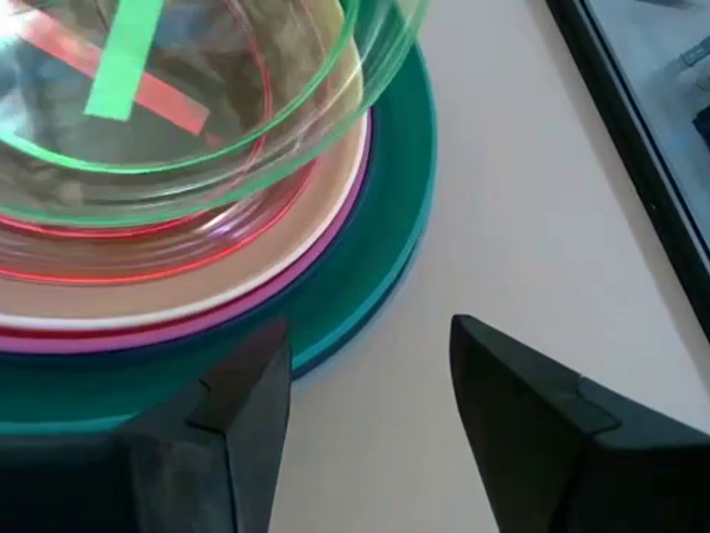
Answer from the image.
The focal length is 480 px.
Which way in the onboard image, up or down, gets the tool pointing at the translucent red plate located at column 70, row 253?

Up.

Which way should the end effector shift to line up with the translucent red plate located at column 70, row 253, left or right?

Left.

